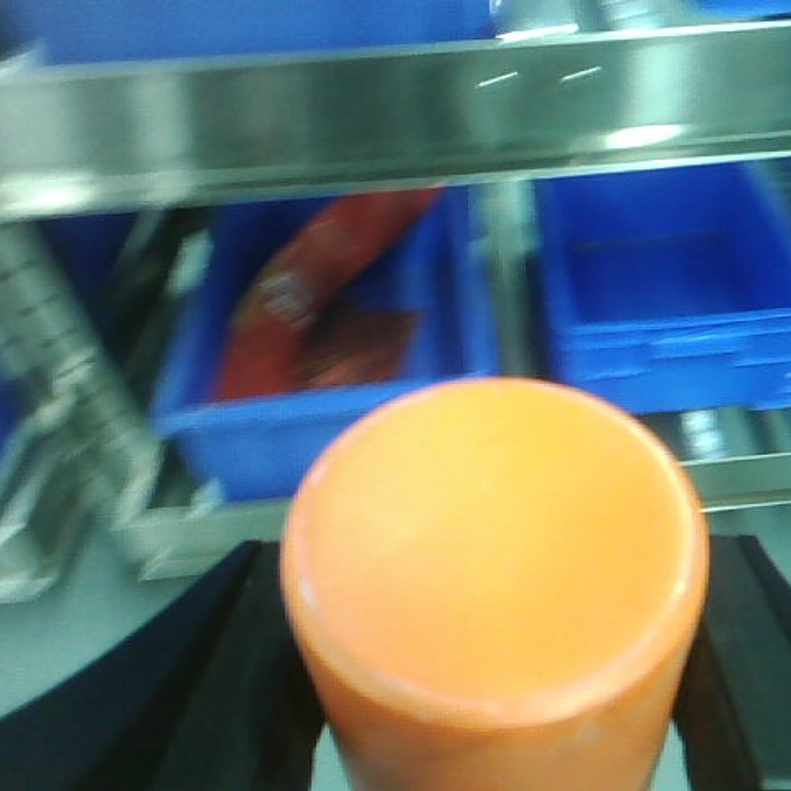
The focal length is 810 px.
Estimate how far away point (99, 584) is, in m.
1.084
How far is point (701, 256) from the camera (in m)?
1.331
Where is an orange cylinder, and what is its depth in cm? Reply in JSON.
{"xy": [496, 544], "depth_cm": 9.6}
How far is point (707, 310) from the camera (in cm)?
124.2
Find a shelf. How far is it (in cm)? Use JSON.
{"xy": [470, 99], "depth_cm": 57.8}
